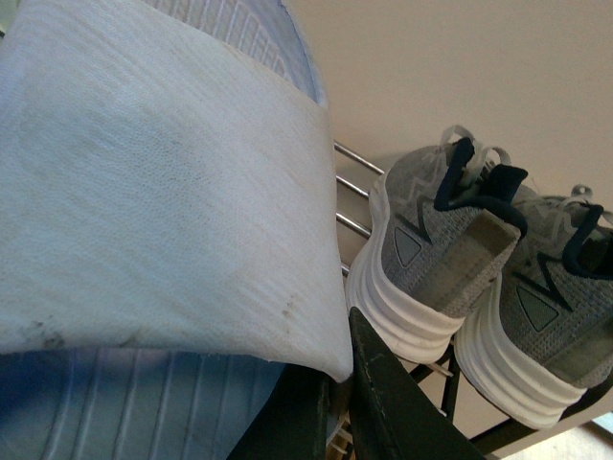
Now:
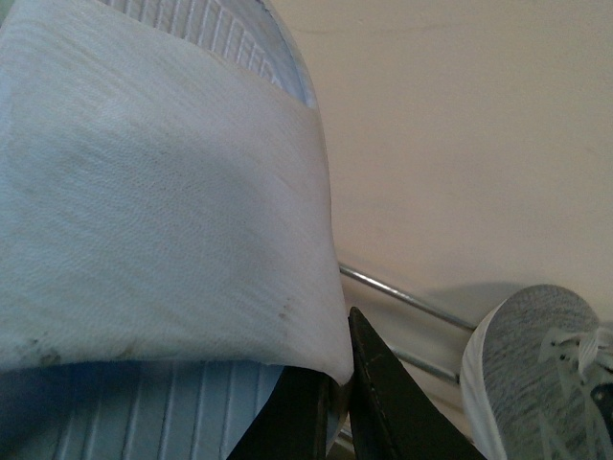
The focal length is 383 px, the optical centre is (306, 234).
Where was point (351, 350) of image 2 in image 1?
moved
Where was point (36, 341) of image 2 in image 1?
moved
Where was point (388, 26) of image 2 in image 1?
out of view
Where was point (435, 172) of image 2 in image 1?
[368, 44]
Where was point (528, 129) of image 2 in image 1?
[436, 13]
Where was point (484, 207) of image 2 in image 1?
[399, 78]
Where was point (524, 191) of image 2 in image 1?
[428, 66]
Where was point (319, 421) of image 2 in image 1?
on the gripper
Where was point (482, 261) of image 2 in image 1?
[392, 127]
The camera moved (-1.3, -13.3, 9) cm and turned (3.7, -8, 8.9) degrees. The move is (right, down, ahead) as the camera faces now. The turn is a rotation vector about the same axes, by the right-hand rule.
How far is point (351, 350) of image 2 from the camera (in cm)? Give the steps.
Match in image 1: it moved, so can't triangulate
Depth ≈ 7.5 cm
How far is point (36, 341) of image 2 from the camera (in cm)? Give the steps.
Match in image 1: it moved, so can't triangulate
Depth ≈ 5.7 cm
